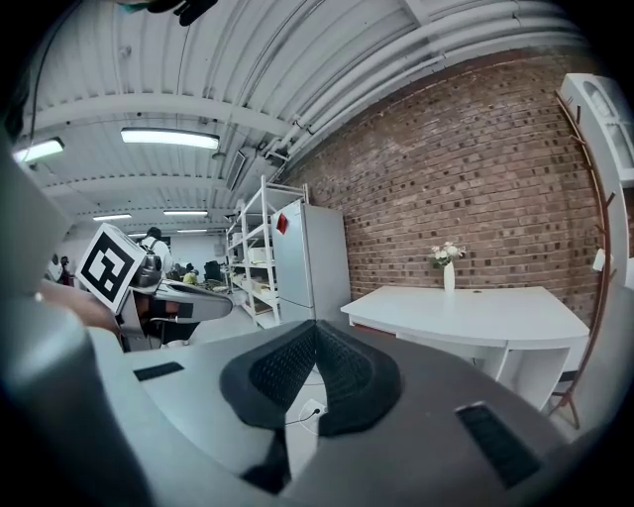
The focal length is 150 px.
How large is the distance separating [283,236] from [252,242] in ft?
4.668

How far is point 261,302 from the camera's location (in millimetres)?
2481

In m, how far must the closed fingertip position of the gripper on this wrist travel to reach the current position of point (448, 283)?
1.138

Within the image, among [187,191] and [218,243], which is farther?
[218,243]

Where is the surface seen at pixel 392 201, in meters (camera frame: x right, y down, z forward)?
(0.630, -0.424, 1.154)

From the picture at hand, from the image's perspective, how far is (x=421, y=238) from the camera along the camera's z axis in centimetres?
101.0

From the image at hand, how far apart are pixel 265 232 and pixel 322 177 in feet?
3.207

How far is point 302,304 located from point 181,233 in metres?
5.312

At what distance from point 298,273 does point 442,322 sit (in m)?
0.988

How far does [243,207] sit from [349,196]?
1.870 m

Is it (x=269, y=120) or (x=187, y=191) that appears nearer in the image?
(x=269, y=120)

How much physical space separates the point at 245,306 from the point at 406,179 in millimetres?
3247

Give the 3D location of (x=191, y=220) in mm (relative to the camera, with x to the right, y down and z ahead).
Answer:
(-4183, -1033, 4022)

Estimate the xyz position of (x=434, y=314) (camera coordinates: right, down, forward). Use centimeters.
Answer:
(58.2, 31.6, 60.6)

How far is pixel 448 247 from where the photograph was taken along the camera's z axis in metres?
0.780

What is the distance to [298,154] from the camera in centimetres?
207.0

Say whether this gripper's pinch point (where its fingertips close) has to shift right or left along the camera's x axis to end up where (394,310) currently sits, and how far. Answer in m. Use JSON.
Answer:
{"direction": "right", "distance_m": 0.435}

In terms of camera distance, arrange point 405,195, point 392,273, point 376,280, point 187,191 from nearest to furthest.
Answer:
point 405,195, point 392,273, point 376,280, point 187,191

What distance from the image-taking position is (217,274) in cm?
486.3

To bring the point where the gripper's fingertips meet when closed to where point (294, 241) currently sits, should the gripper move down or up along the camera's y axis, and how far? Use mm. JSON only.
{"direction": "up", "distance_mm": 137}

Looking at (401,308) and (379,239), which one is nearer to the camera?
(401,308)

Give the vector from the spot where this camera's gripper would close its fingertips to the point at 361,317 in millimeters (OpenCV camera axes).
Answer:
(261, 339, 721)

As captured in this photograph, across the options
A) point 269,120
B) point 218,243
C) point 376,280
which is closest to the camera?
point 376,280

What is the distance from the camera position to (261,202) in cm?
192.8

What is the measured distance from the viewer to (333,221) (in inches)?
54.82

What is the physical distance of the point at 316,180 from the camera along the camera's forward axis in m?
1.850

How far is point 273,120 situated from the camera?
1.532 m
